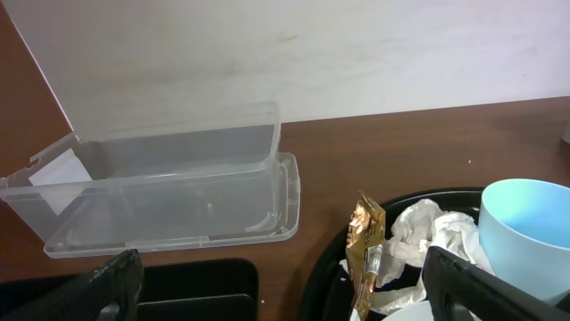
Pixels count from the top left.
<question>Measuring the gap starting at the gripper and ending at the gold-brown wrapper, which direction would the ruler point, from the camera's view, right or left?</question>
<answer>right</answer>
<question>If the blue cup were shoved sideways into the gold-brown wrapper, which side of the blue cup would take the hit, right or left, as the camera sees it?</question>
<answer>left</answer>
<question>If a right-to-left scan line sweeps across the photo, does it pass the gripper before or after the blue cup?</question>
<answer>after</answer>
